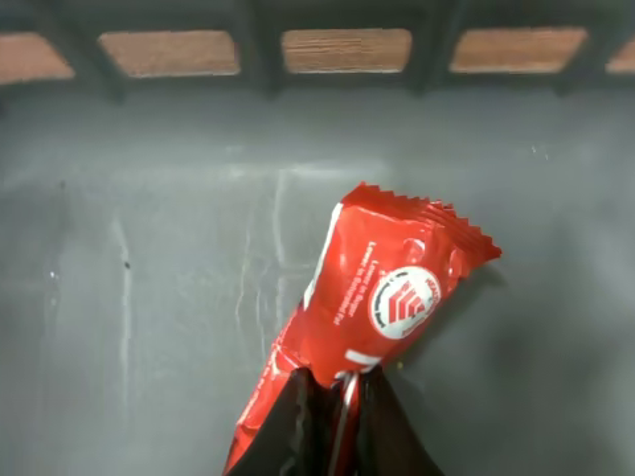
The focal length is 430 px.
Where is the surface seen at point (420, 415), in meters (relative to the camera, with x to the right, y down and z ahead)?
(0.024, 0.042, 0.101)

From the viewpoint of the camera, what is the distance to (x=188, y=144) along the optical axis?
4.43 inches

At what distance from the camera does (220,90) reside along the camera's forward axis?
0.367 feet

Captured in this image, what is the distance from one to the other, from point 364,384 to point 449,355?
0.029 meters

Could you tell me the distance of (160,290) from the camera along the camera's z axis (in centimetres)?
10.8

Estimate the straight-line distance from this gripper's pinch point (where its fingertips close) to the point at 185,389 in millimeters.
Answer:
36

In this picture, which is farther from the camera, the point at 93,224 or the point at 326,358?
the point at 93,224

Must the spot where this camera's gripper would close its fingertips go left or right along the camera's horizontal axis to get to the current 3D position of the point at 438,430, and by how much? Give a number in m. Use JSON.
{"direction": "right", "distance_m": 0.024}

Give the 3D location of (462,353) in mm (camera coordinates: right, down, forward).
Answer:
(35, 28, 103)

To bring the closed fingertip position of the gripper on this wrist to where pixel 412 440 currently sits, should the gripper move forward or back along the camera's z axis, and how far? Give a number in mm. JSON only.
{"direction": "back", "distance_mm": 30}

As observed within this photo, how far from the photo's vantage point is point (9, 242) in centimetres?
11.3

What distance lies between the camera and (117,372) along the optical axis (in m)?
0.105

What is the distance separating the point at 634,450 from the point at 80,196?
14.9cm

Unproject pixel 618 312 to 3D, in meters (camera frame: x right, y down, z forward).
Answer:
(0.074, 0.018, 0.101)

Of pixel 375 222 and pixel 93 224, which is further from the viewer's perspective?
pixel 93 224

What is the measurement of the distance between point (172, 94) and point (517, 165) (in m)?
0.091

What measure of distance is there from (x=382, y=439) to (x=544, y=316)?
0.198 ft

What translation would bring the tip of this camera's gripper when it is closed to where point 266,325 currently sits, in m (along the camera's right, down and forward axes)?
(-0.017, -0.013, 0.011)

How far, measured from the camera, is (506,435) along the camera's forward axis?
0.098 m

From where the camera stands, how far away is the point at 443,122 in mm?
110

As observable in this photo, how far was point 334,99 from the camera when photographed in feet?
0.369

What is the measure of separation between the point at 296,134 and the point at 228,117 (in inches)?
0.72

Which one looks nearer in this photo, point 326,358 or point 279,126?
point 326,358

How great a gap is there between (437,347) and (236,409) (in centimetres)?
5.0

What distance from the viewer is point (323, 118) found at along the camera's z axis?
112 mm
